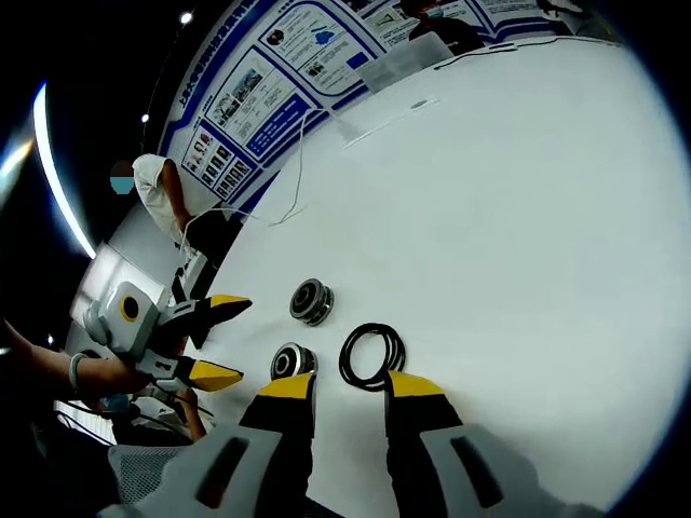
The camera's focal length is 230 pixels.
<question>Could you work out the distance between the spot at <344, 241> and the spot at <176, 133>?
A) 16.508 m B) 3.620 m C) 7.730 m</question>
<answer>B</answer>
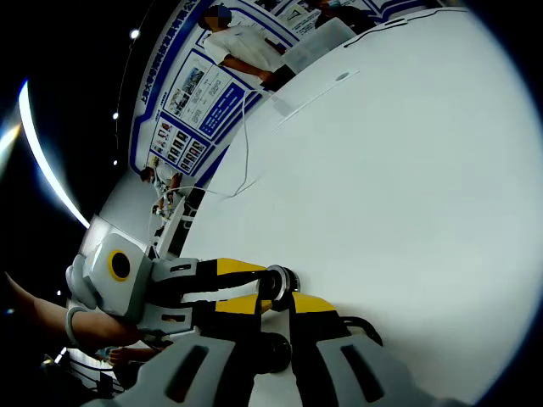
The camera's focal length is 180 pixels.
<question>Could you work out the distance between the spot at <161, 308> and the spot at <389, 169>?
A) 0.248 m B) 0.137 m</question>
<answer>A</answer>
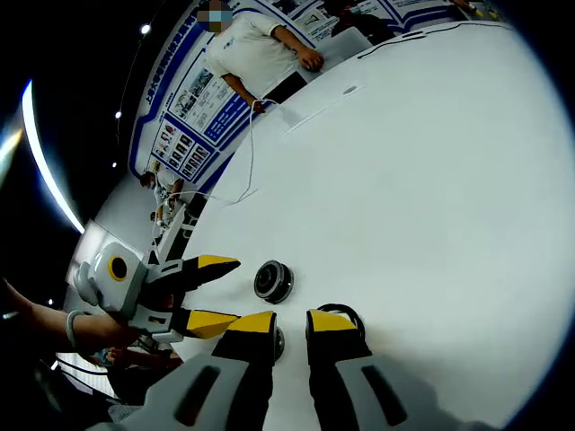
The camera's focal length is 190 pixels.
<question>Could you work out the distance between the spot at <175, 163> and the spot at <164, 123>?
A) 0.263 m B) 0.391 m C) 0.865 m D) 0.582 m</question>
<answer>C</answer>
